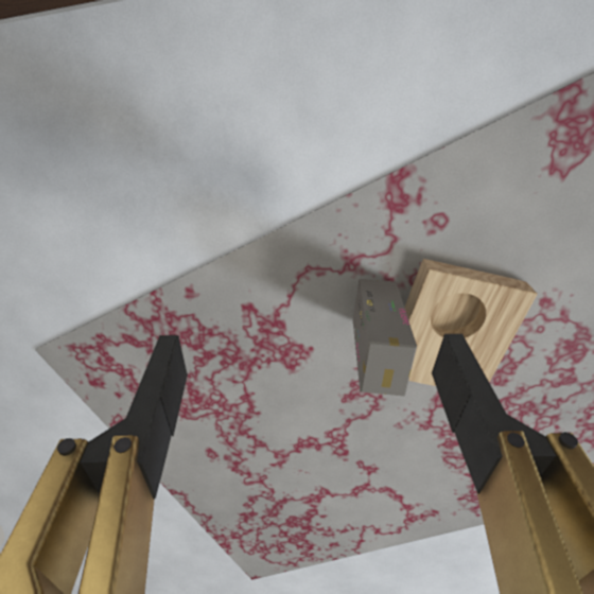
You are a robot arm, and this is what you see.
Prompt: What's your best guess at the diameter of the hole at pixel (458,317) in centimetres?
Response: 3.1

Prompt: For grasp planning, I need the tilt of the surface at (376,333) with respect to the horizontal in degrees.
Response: 90

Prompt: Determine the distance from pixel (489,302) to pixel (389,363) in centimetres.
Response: 8.1

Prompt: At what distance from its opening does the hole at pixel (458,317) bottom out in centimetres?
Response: 1.1

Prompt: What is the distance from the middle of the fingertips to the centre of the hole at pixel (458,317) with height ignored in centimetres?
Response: 8.6

